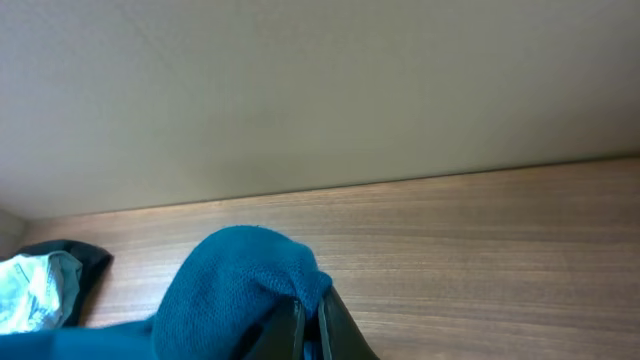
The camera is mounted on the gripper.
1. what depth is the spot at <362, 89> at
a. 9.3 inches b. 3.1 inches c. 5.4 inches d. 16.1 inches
d
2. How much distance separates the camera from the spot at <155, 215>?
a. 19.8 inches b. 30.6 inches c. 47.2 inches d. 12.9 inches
b
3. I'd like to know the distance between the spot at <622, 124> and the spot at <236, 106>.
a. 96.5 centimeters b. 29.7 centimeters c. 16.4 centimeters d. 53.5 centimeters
d
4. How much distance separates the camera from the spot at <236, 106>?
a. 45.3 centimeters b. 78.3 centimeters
a
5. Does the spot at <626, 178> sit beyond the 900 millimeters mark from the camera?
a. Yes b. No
b
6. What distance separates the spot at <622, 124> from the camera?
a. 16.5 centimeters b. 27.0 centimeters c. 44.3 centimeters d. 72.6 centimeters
c
